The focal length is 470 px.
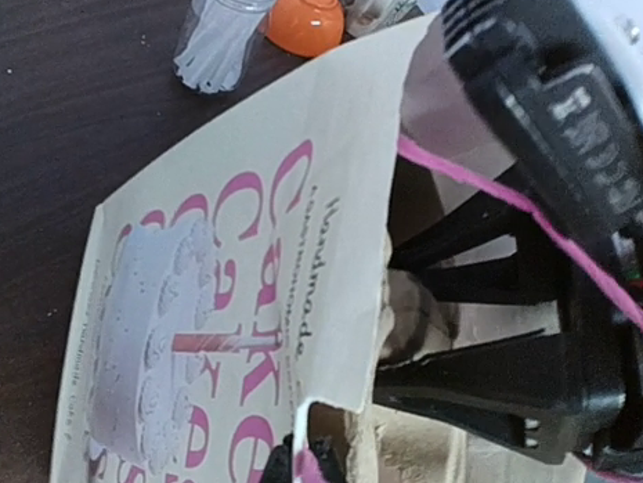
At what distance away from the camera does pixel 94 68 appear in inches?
15.28

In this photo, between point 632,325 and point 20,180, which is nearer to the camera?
point 632,325

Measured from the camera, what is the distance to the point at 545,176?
0.076m

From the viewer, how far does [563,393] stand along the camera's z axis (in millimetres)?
96

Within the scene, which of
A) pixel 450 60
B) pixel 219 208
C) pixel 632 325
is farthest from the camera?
pixel 219 208

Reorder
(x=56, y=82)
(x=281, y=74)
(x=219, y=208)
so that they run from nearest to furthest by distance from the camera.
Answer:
(x=219, y=208)
(x=56, y=82)
(x=281, y=74)

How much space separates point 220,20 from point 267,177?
276 mm

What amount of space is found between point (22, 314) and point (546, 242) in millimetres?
334

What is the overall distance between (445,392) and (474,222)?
0.058m

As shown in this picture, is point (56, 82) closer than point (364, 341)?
No

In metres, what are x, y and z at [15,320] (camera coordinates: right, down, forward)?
(-0.223, 0.060, 0.287)

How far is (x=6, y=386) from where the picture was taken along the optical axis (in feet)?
0.876

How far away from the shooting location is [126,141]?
0.379 metres

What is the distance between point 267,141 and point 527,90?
0.097m

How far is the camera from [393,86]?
0.373 ft

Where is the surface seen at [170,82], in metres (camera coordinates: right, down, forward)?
(-0.147, -0.156, 0.421)

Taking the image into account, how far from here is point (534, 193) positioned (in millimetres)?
133

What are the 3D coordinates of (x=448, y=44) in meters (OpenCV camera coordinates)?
(0.022, -0.033, 0.071)

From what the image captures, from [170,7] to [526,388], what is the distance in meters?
0.509

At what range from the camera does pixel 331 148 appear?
120mm

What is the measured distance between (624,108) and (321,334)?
0.070 m

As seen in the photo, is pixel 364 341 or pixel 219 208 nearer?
pixel 364 341

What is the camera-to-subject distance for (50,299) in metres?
0.305
